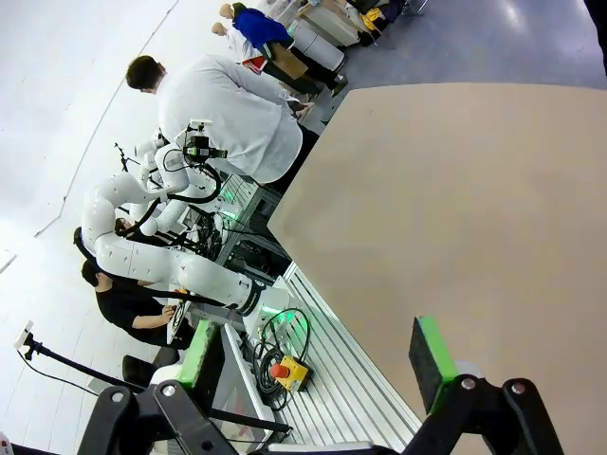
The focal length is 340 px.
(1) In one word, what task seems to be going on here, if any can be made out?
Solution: Unclear
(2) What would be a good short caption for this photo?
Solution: Robot workspace seen from a gripper
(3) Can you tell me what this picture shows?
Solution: A tilted view from a gripper over an empty tan tabletop, with a white robot arm and several people in a workspace behind it.
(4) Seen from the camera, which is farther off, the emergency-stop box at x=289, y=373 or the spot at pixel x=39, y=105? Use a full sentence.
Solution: When the emergency-stop box at x=289, y=373 and the spot at pixel x=39, y=105 are compared by camera distance, the farther is the spot at pixel x=39, y=105.
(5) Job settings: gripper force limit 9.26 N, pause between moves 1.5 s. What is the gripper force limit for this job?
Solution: 9.26 N
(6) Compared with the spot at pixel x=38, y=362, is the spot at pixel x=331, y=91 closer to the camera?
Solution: No.
